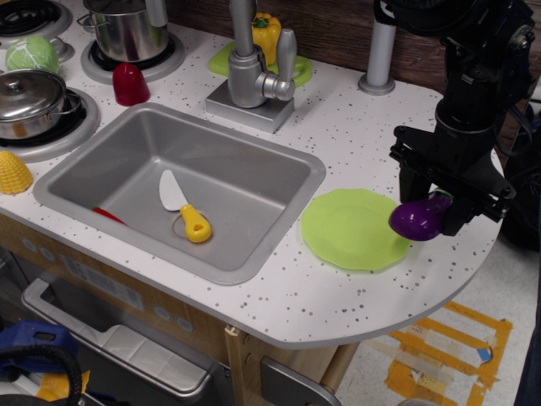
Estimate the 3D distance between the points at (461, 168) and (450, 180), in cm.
2.7
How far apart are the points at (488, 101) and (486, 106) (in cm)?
0.4
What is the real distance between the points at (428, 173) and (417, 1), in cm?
20.5
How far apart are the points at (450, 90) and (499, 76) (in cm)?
3.8
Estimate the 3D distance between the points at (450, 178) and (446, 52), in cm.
10.6
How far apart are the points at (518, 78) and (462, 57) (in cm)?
4.1
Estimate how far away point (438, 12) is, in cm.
23.9
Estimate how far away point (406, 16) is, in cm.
25.8
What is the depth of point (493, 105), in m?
0.34
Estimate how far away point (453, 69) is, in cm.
33.4
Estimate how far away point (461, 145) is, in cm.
36.0
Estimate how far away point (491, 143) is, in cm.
38.7
